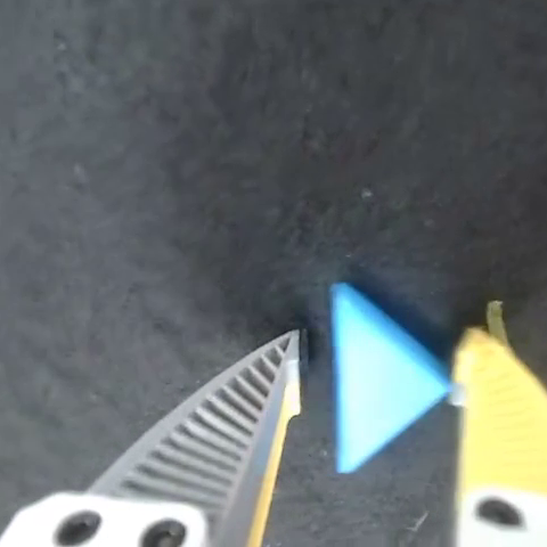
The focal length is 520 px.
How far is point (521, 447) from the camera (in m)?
0.087
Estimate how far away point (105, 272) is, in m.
0.102
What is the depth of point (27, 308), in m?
0.105
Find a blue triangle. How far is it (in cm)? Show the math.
Pixel: (380, 382)
Endpoints: (332, 378), (447, 374)
Span in the image = sqrt((447 - 332)^2 + (378 - 374)^2) = 115 px
True span ≈ 2.5 cm
Distance from the camera = focal length * true span / span in the image = 520 * 2.5 / 115 = 11.3 cm
